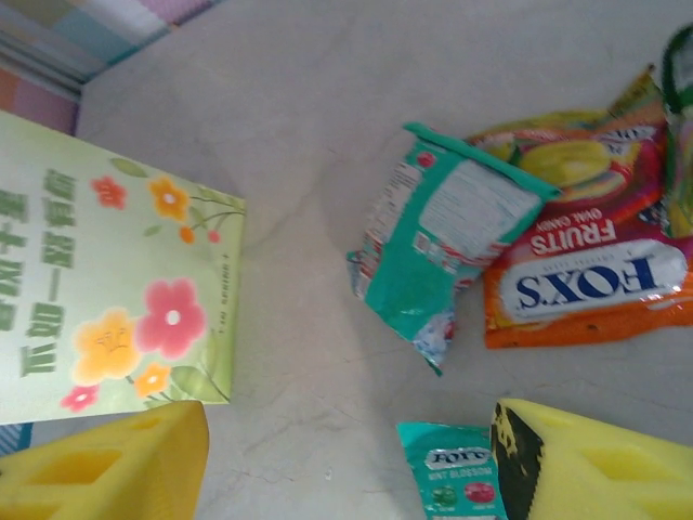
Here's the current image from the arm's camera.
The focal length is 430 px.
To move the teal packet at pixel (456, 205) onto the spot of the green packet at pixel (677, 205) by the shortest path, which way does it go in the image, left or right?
right
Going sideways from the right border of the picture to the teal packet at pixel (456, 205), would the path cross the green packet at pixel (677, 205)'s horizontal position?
yes
